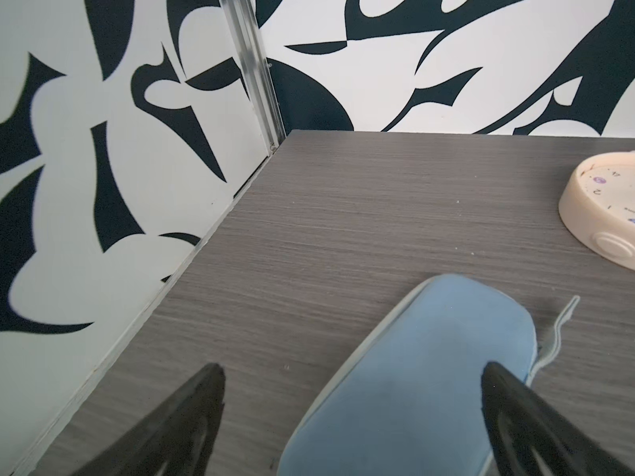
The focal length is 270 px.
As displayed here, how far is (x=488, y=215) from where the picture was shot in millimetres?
279

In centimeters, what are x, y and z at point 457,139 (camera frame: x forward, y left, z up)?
(40.4, -22.6, 14.8)

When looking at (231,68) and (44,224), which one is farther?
(231,68)

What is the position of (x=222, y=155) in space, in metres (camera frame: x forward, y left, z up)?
(0.425, 0.144, 0.120)

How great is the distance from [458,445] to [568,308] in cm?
12.4

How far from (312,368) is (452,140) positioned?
38.1 cm

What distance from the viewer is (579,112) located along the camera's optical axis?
359 millimetres

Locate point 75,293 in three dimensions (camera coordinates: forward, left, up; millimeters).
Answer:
(266, 218, -47)

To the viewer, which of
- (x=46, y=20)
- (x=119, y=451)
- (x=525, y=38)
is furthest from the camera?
(x=525, y=38)

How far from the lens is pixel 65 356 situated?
26.2 cm

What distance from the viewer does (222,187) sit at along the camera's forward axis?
0.43 meters

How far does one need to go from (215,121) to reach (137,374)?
31.7cm

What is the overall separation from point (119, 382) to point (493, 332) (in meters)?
0.28

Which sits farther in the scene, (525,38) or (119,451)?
(525,38)

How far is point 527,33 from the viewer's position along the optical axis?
0.33 metres

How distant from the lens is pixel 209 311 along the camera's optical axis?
260 millimetres

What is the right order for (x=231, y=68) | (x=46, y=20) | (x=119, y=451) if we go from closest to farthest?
(x=119, y=451)
(x=46, y=20)
(x=231, y=68)

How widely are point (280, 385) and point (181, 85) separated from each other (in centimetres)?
35.0

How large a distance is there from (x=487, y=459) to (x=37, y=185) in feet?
1.16

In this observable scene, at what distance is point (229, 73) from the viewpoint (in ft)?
1.39

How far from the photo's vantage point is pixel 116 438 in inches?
7.82

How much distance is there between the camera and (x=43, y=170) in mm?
237

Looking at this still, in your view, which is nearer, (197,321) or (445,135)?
(197,321)
